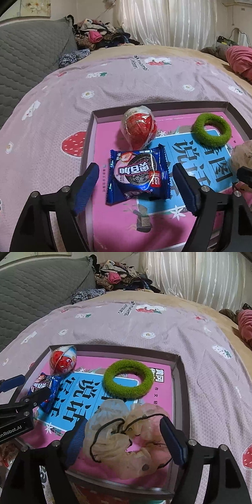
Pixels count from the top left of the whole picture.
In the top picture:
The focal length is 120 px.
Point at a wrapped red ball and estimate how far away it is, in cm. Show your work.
Pixel: (138, 127)
Edge pixels: (123, 135), (154, 119)
Size in pixels = √((154 - 123)² + (135 - 119)²) = 35 px
Actual size ≈ 4.8 cm
Depth = focal length · actual size / size in pixels = 120 · 4.8 / 35 = 16.5 cm
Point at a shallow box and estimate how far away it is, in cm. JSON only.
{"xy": [233, 114], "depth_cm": 20.8}
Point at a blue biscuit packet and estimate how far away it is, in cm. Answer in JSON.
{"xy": [138, 176], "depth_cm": 12.8}
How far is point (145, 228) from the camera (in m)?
0.11
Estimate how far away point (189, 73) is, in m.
0.38
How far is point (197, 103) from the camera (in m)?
0.22
